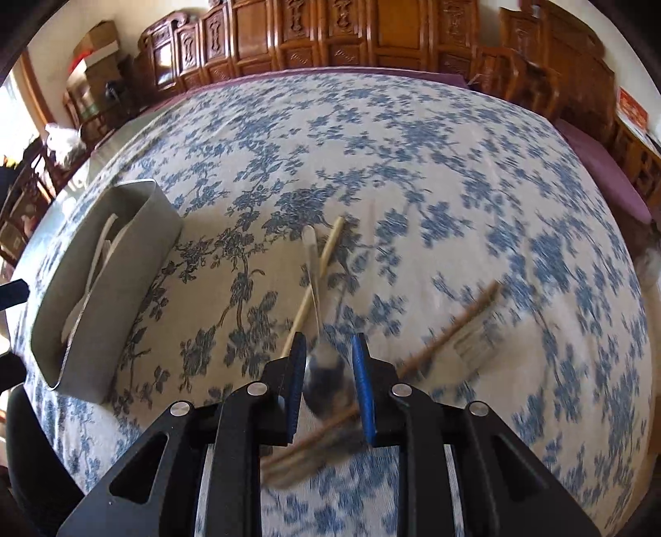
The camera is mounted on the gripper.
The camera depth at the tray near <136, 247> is 163 mm.
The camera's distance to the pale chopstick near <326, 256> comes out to 180 mm.
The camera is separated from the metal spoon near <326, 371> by 141 mm.
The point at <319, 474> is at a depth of 111 mm.
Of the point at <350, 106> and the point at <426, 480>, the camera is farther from the point at <350, 106>.
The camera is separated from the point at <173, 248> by 206 mm.
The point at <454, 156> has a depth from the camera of 236 mm.
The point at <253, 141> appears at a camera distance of 283 mm.
